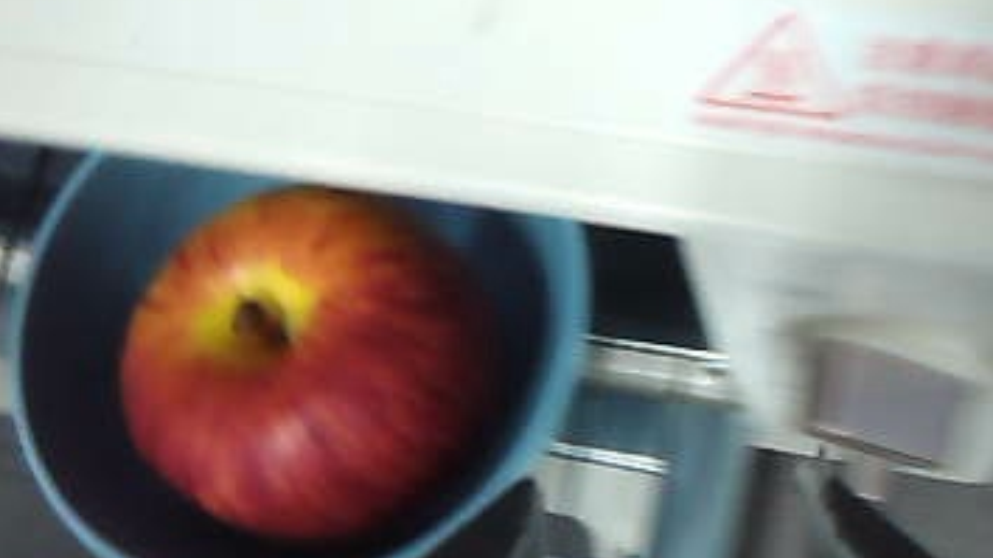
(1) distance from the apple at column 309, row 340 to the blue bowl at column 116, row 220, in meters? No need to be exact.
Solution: 0.06 m.
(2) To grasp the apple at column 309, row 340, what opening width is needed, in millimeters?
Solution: 71 mm.
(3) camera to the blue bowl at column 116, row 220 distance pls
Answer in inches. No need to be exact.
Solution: 11 in.
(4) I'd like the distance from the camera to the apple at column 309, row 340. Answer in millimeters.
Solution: 246 mm.
